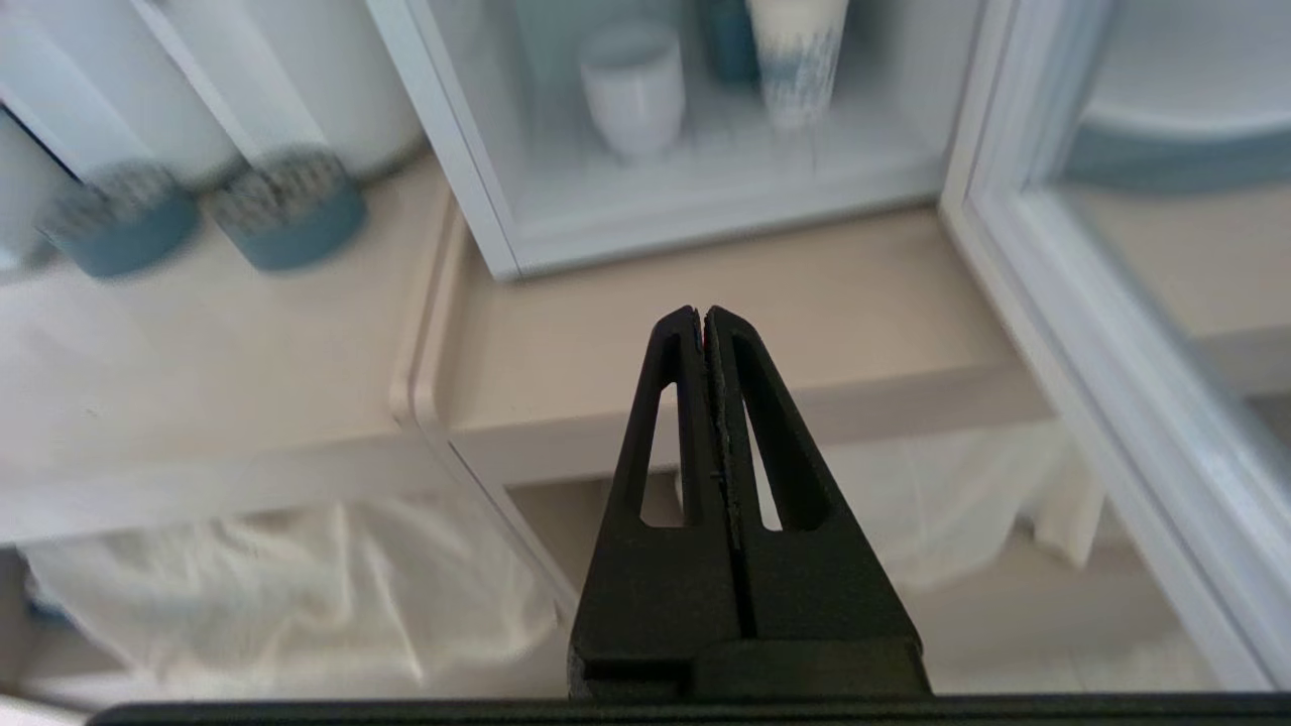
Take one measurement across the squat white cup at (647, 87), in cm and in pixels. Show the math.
True size: about 7.3 cm
Endpoints: (584, 94), (683, 84)
Size in the image = sqrt((683 - 584)^2 + (94 - 84)^2) = 100 px
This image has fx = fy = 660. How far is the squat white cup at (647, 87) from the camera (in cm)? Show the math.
Distance = focal length * true size / size in the image = 660 * 7.3 / 100 = 48.2 cm
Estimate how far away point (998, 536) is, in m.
0.786
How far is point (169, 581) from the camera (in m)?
0.850
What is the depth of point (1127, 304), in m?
0.334
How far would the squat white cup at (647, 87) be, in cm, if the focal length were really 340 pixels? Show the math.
Distance = focal length * true size / size in the image = 340 * 7.3 / 100 = 24.8 cm
